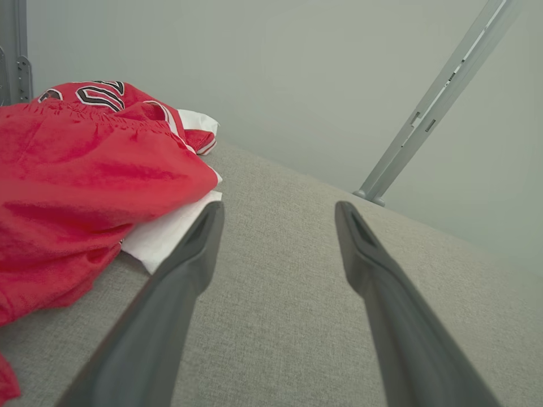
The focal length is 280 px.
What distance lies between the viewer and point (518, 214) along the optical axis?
81.5 cm

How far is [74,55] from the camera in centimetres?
65.5

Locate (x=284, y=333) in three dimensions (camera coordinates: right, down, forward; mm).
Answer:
(10, 102, 220)

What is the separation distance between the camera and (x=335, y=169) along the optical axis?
0.789 m

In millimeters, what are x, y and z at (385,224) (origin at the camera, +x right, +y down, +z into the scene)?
(177, 32, 431)

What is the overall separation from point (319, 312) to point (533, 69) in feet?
2.570

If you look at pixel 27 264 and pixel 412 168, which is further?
pixel 412 168

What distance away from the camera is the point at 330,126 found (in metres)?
0.718

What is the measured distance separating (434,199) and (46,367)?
0.912 meters

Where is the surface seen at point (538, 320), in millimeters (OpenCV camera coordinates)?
(386, 170, 387)

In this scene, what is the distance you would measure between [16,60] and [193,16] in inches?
18.53

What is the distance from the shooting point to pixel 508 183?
2.511ft

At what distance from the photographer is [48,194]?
0.487 feet

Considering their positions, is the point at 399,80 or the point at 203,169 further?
the point at 399,80

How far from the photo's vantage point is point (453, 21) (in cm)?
56.8

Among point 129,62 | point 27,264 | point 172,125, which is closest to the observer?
point 27,264

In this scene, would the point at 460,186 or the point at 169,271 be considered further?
the point at 460,186

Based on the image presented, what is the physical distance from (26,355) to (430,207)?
3.044 ft

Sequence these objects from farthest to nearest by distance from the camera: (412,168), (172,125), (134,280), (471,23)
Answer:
1. (412,168)
2. (471,23)
3. (172,125)
4. (134,280)

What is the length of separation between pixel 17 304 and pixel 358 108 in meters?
0.714

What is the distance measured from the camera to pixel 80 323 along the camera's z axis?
0.174 meters

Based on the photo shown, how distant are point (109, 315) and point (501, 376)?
1.193ft

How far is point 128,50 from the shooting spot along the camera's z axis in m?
0.643
